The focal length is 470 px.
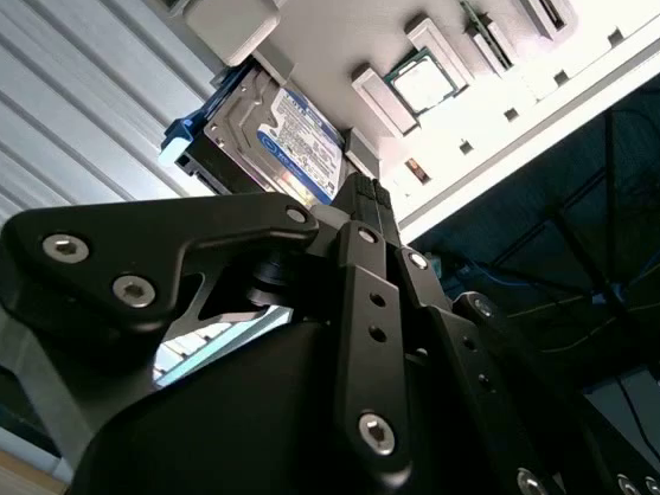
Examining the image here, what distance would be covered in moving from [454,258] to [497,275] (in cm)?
13.1

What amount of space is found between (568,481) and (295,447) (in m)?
0.053

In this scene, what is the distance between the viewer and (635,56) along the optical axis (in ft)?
1.031

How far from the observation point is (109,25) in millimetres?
322

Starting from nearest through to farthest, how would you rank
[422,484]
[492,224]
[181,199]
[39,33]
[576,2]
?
[422,484] < [181,199] < [576,2] < [39,33] < [492,224]

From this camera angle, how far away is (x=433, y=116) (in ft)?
1.105

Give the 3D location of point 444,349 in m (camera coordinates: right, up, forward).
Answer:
(0.022, -0.020, 0.090)

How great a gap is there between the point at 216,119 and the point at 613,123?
3.999 ft

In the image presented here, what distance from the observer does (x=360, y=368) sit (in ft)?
0.249

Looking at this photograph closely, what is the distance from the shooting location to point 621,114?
112.5 centimetres

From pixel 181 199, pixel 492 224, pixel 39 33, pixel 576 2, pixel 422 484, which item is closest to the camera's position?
pixel 422 484

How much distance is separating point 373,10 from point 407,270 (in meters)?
0.245

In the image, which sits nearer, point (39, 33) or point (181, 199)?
point (181, 199)

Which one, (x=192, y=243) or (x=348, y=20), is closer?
(x=192, y=243)

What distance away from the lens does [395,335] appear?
3.48 inches

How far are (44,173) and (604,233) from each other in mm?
1342

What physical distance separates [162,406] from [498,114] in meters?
0.338

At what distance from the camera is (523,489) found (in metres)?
0.066

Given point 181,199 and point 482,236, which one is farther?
point 482,236

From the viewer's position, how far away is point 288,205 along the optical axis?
0.376 feet

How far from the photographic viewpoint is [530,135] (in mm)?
349

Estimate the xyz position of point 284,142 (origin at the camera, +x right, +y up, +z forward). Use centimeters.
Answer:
(-2.5, 5.7, 25.6)

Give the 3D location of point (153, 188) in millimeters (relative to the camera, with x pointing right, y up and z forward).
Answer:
(-148, 49, 394)
